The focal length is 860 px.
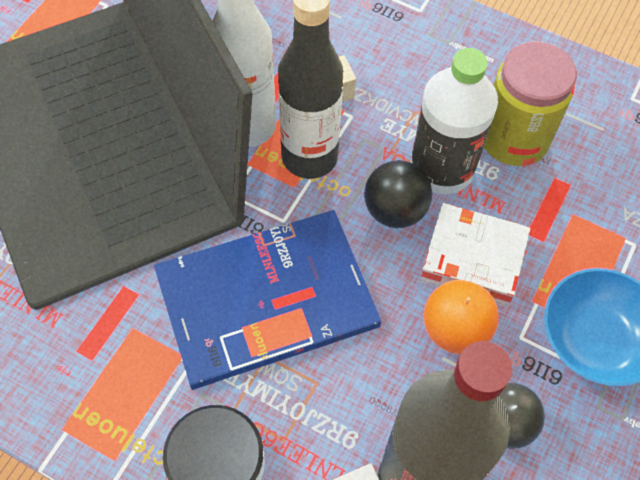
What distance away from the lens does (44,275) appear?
82.0cm

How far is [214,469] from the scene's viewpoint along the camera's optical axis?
28.15 inches

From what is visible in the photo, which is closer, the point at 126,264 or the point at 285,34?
the point at 126,264

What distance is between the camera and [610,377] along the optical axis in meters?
0.780

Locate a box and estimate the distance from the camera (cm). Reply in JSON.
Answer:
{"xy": [476, 252], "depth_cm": 82.0}

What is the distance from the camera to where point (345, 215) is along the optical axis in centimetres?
87.0

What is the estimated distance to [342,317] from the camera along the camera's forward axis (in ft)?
2.629

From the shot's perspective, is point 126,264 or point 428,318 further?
point 126,264

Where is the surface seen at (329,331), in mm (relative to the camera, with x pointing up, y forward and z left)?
(-84, 795, -9)

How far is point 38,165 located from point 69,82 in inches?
4.20

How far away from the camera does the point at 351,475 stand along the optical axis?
71.1cm

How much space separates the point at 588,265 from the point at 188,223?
0.397 meters

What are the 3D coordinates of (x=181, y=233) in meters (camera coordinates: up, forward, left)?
(0.006, 0.844, 0.136)

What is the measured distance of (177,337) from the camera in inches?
31.08

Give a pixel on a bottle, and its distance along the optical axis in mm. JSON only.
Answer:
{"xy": [455, 122], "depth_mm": 778}

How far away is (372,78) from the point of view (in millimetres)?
951

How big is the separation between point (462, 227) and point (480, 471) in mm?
316

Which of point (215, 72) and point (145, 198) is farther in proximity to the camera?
point (145, 198)

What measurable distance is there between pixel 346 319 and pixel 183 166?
235mm
